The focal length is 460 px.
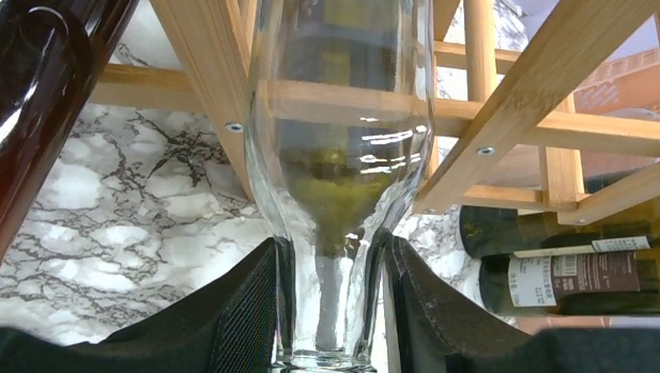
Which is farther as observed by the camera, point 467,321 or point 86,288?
point 86,288

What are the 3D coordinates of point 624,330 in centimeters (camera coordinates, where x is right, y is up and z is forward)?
(2.2, -1.1, 3.4)

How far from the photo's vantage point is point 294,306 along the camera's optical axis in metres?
0.121

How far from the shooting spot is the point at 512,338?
0.069 meters

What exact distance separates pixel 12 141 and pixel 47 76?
0.021 meters

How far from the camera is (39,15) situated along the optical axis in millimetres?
133

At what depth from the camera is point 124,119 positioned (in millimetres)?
241

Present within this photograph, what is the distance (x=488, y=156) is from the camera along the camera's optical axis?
0.199m

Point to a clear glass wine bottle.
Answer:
(339, 140)

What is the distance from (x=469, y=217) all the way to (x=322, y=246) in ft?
1.363

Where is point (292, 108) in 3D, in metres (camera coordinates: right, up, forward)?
(-0.010, 0.020, 0.123)

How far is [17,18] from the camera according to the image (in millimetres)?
129

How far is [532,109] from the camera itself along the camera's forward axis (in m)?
0.156

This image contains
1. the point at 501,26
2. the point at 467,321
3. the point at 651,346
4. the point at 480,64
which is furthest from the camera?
the point at 501,26

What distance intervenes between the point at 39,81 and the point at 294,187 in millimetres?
81

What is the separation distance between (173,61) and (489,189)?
20.6cm

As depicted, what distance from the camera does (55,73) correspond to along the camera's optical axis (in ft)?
0.460

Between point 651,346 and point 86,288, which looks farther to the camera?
point 86,288
